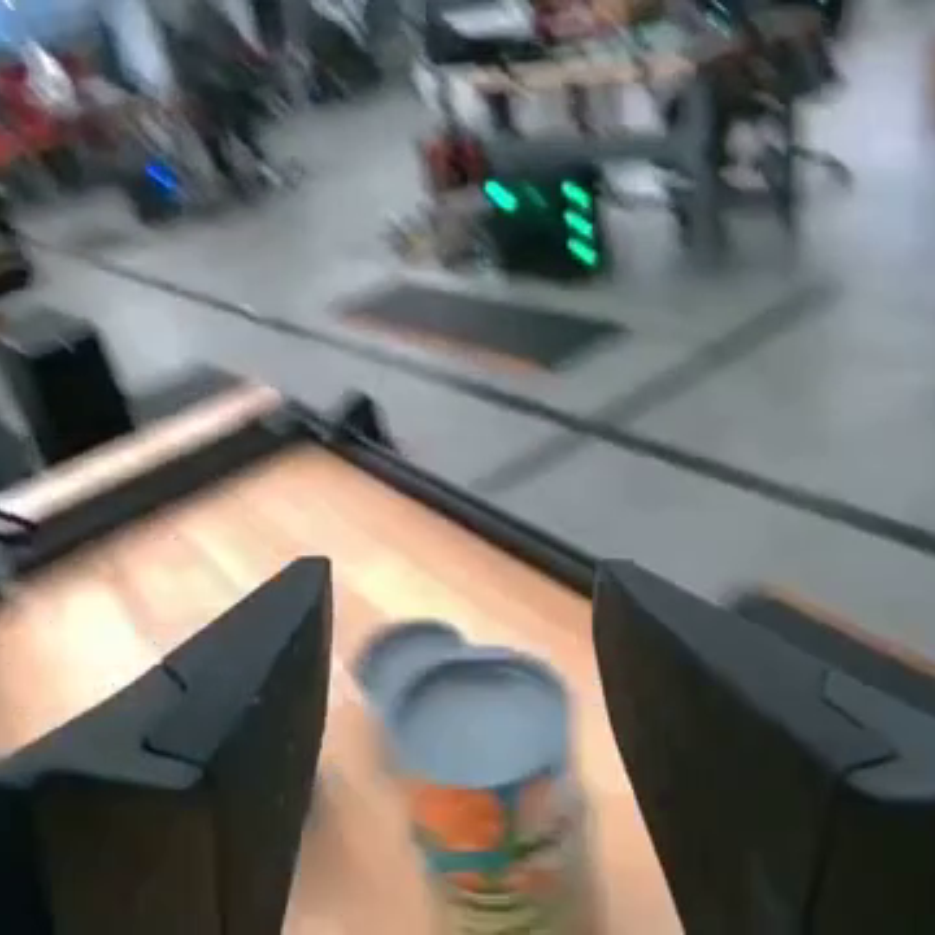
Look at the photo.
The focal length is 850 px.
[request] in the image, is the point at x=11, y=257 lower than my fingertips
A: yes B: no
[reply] B
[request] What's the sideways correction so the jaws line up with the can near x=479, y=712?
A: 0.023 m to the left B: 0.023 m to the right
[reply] B
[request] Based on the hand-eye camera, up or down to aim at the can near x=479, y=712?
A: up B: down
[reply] B
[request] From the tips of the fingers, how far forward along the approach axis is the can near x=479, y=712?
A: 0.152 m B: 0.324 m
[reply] A
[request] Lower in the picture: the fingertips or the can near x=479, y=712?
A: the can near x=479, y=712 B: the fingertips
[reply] A
